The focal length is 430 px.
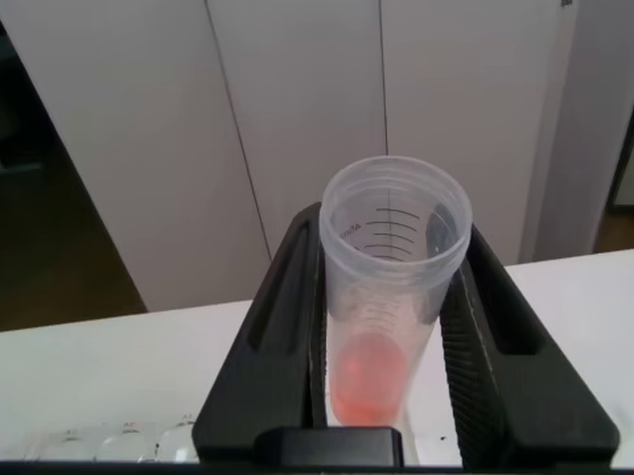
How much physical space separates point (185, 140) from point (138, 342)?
75.8 centimetres

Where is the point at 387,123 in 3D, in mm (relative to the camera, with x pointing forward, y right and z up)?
(1126, 189, 304)

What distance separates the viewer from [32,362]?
0.428 meters

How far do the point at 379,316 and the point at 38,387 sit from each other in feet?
1.384

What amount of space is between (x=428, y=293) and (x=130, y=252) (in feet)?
3.680

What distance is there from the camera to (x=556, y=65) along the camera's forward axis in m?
0.809

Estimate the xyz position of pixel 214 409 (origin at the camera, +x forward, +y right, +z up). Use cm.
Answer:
(6.8, -1.6, -2.7)

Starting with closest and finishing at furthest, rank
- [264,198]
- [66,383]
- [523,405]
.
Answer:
[523,405] < [66,383] < [264,198]

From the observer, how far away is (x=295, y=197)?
1.283 m

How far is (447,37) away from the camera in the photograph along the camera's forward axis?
904 mm

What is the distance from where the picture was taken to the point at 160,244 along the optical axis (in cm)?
114.7

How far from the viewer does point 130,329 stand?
447 millimetres

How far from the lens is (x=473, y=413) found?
80 mm

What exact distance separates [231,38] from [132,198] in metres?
0.454

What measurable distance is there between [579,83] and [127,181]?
1.103 metres

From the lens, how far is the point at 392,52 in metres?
1.004

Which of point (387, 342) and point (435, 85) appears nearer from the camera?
point (387, 342)

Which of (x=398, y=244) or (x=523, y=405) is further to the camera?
(x=398, y=244)

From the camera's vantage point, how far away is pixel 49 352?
43.5 cm

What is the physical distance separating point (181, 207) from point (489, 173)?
789mm

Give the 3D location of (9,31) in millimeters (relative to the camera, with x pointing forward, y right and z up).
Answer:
(795, -556, 376)

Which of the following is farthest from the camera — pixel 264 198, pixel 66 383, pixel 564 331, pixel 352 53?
pixel 264 198

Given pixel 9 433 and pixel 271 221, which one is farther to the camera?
pixel 271 221
